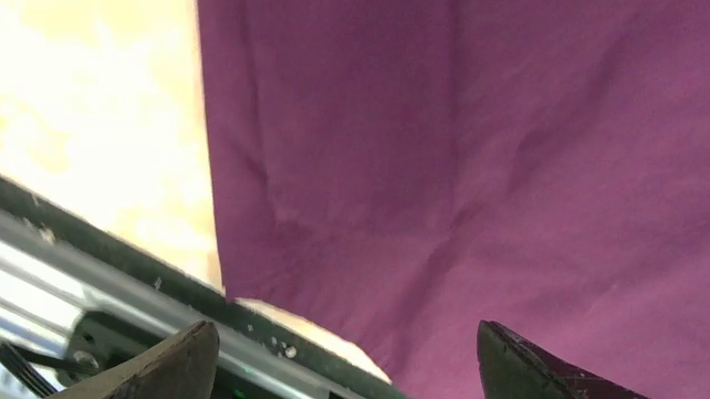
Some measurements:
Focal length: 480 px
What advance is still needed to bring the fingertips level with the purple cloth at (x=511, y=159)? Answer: Roughly 7.0 centimetres
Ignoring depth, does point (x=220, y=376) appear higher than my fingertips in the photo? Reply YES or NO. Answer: NO
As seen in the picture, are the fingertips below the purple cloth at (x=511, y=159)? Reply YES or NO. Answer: YES
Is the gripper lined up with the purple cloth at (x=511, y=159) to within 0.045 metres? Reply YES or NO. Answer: NO
